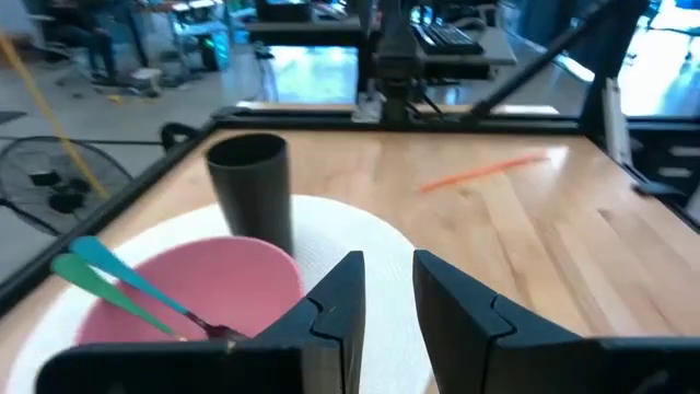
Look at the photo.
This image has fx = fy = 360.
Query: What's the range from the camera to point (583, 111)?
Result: 67.0 centimetres.
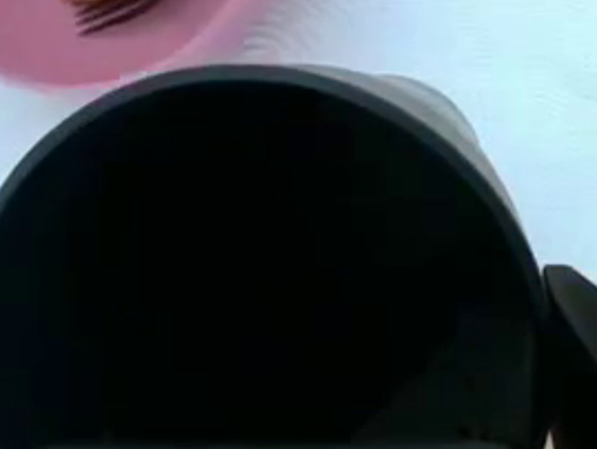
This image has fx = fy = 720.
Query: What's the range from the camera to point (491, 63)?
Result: 29.3 centimetres.
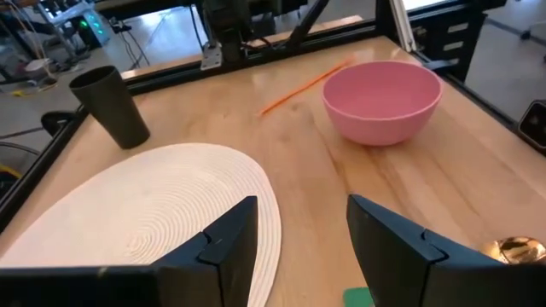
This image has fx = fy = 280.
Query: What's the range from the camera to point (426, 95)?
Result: 38.3 centimetres.
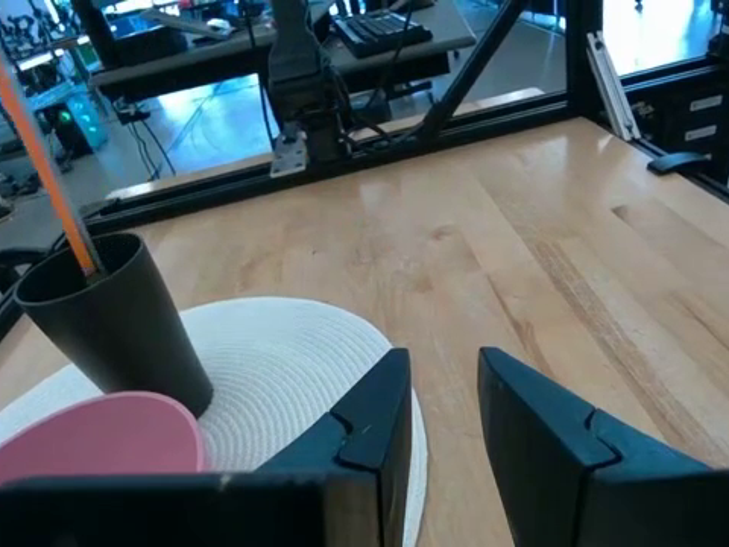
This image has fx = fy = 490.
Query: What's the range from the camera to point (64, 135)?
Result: 492.9 centimetres.
